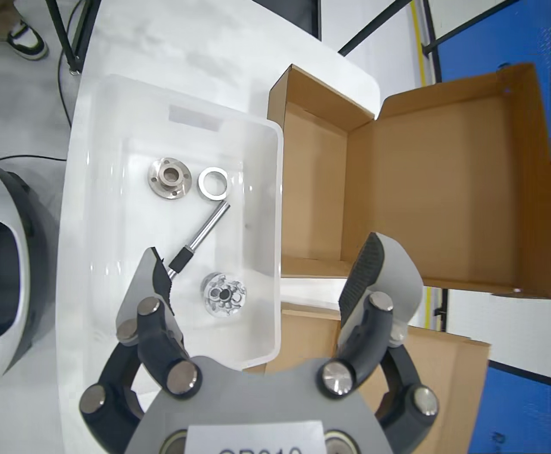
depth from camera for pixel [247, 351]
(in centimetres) About 27.5 centimetres
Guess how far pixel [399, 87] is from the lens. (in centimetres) About 157.8 centimetres
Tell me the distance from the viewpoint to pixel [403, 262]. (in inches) About 3.3 inches
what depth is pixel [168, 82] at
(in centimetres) About 27.4 centimetres
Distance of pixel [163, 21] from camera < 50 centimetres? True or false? True
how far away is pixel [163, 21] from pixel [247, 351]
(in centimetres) About 47.6 centimetres
